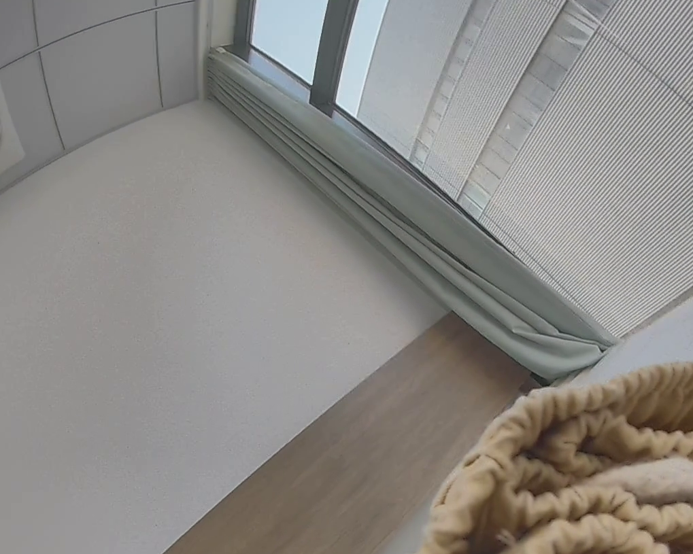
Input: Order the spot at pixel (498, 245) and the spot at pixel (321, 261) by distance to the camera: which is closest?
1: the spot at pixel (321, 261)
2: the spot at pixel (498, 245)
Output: 2
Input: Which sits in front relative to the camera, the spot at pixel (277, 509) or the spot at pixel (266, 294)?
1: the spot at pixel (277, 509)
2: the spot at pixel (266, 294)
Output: 1
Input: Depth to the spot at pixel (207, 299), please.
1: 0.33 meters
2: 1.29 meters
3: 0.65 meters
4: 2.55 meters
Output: 2
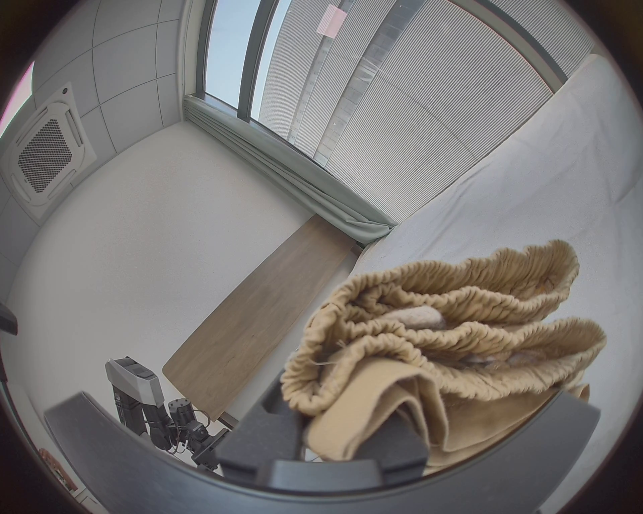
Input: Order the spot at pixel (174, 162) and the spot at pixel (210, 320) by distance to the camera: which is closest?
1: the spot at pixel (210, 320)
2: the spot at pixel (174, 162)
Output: 1
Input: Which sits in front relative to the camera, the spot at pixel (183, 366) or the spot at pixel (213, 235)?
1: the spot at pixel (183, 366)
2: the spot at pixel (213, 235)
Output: 1
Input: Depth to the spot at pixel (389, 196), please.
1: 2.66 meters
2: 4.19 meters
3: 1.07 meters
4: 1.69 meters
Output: 3
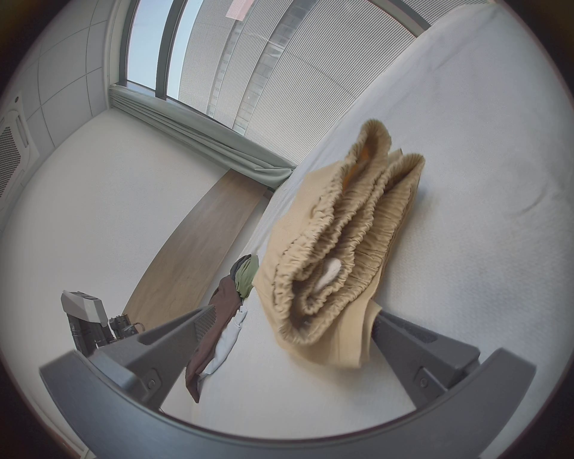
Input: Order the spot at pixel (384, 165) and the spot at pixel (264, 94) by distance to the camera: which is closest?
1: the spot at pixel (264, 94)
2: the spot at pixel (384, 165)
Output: 2
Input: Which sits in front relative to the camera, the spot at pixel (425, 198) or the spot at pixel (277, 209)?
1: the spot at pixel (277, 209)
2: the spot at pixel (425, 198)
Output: 2
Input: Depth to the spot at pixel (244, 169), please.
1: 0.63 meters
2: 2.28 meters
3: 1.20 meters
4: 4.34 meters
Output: 3
